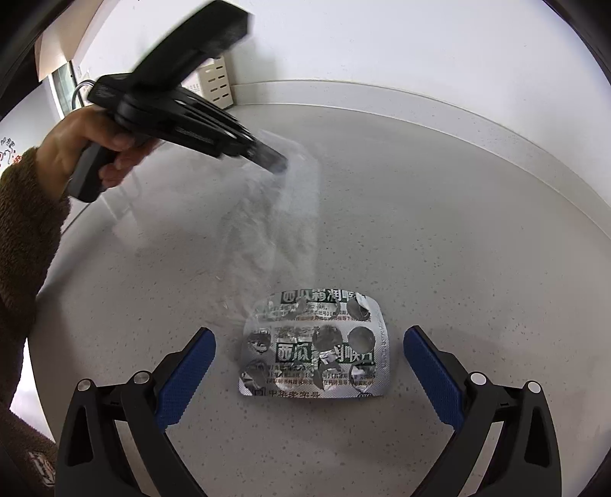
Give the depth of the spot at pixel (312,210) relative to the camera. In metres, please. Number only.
0.183
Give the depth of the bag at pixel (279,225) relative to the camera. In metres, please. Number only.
0.175
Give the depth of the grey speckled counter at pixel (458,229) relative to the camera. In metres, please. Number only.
0.161
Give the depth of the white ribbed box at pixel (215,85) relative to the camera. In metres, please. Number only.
0.361
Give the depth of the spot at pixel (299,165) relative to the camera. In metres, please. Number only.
0.228
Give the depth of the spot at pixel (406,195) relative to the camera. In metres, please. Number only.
0.188
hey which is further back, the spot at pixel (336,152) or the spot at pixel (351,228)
spot at pixel (336,152)
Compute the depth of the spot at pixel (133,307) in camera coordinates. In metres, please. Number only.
0.136
